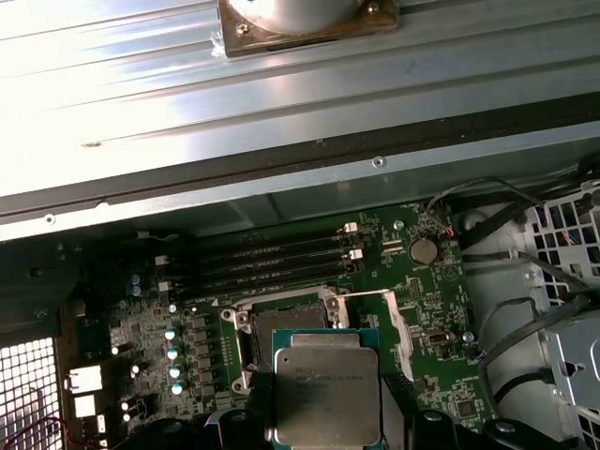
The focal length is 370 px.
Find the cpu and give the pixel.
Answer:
[327, 395]

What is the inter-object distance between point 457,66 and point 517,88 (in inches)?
2.13

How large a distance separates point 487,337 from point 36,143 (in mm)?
422

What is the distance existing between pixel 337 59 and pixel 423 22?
3.27 inches

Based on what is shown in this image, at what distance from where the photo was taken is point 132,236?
0.844ft

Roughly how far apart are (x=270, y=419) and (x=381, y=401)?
0.049 m

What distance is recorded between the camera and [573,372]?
0.202 meters

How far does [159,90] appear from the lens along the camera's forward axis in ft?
1.083

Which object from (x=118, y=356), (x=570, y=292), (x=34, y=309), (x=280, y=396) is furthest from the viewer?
(x=118, y=356)

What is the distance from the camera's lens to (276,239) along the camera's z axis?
29.7cm

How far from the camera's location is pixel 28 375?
23.3cm

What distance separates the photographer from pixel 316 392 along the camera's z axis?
0.487 ft

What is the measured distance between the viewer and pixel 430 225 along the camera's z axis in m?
0.296

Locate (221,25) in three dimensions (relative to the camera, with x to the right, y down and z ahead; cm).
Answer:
(-7.1, -18.4, 33.2)

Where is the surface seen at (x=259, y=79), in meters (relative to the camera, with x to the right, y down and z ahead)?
(-0.036, -0.134, 0.327)

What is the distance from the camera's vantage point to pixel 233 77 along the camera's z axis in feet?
1.077

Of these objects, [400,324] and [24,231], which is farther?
[400,324]

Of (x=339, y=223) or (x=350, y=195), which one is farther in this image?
(x=339, y=223)
